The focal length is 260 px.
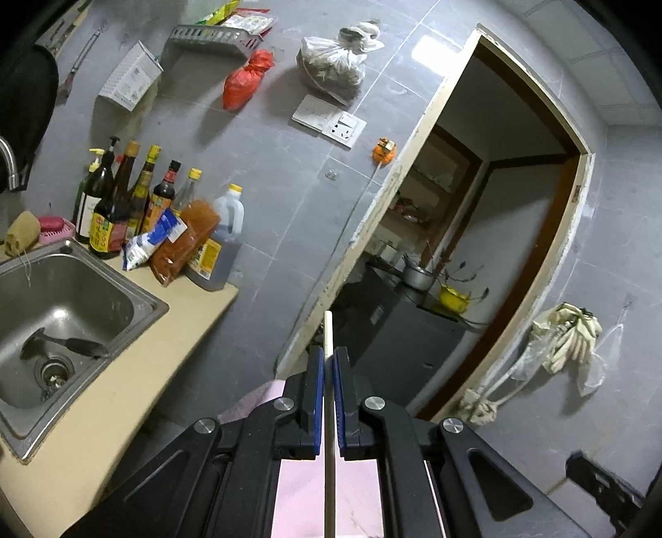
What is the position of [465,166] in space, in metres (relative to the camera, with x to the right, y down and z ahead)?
(1.157, -1.016, 1.732)

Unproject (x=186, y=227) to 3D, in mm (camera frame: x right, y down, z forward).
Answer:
(-313, -135, 495)

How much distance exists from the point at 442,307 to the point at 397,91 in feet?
3.52

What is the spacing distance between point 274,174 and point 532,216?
1.35 metres

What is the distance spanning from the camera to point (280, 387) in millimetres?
434

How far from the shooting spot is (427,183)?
183.0 cm

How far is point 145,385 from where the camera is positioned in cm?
26.6

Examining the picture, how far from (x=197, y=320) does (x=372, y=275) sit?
3.755ft

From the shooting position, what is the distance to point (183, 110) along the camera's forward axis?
0.50 m

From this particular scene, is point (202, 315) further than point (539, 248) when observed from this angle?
No

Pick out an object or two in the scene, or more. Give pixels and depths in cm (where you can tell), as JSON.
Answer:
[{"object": "pale wooden chopstick", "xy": [328, 335], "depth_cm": 13.9}, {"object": "steel sink", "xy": [75, 290]}, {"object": "red bag", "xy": [246, 81], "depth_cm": 42.9}, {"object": "large oil jug", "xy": [219, 248], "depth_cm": 53.7}, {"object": "beige counter", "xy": [124, 397], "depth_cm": 22.8}, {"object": "pink cloth", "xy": [356, 501], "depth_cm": 26.7}]

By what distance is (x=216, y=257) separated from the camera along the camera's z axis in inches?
21.35

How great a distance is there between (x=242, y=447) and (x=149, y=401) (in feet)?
1.00

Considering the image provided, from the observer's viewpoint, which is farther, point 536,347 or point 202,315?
point 536,347

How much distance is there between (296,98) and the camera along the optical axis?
51.5 cm

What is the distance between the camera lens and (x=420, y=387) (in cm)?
132.1

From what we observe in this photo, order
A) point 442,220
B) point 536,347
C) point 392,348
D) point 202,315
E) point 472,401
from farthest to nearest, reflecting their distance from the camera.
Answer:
point 442,220
point 392,348
point 472,401
point 536,347
point 202,315

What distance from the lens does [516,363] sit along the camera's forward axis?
26.72 inches
